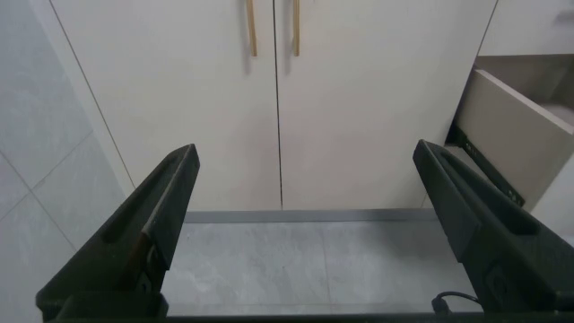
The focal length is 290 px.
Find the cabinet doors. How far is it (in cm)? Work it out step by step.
Pixel: (360, 107)
Opposite edges: (279, 104), (456, 104)
Size in pixels = 456 − 279 = 177 px
Actual size ≈ 40.7 cm
Depth = focal length × actual size / size in pixels = 290 × 40.7 / 177 = 66.7 cm
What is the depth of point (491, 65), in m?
0.635
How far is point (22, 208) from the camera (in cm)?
49.5
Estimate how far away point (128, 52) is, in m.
0.581
